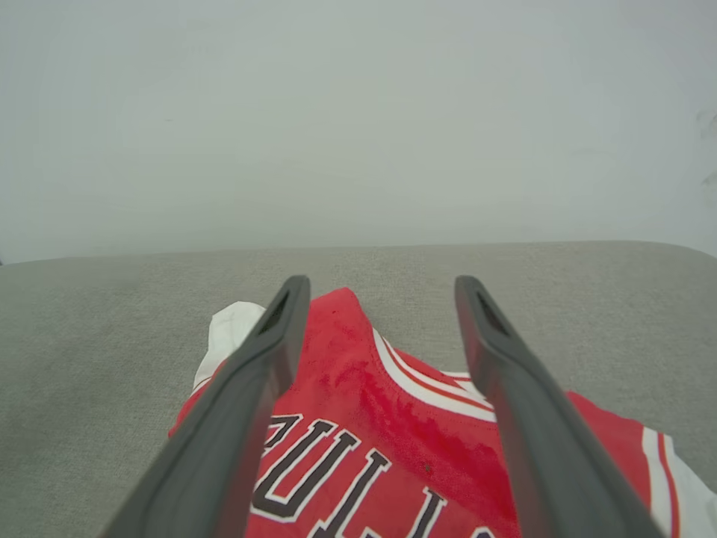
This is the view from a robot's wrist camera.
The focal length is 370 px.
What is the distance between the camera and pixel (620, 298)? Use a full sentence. Seen from the camera, pixel (620, 298) lies at a depth of 13.2 in.
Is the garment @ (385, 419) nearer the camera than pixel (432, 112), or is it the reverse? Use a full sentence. Measured from the camera, the closer of the garment @ (385, 419) and pixel (432, 112) is the garment @ (385, 419).
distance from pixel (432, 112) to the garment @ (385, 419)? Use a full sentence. The Euclidean distance from pixel (432, 112) to the garment @ (385, 419) measures 17.8 in.
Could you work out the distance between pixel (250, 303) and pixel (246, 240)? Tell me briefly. distance from pixel (250, 303) to pixel (246, 240) is roughly 14.1 in
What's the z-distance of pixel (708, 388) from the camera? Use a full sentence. As far as I can tell, pixel (708, 388) is 9.6 in from the camera.
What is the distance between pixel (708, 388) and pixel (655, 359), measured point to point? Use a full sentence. Measured point to point, pixel (708, 388) and pixel (655, 359) are 1.5 in apart.
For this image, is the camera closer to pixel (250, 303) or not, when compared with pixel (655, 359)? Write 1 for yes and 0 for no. 0
